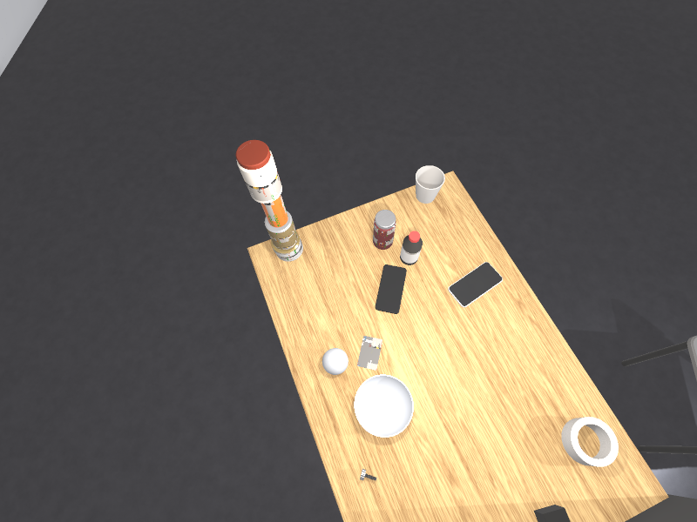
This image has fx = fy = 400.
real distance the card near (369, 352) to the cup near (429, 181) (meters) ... 0.58
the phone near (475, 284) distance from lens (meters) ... 1.15
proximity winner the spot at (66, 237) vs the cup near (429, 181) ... cup near (429, 181)
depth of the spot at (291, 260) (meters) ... 1.20
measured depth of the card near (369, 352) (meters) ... 1.09
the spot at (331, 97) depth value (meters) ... 2.74
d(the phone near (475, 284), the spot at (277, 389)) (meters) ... 1.20
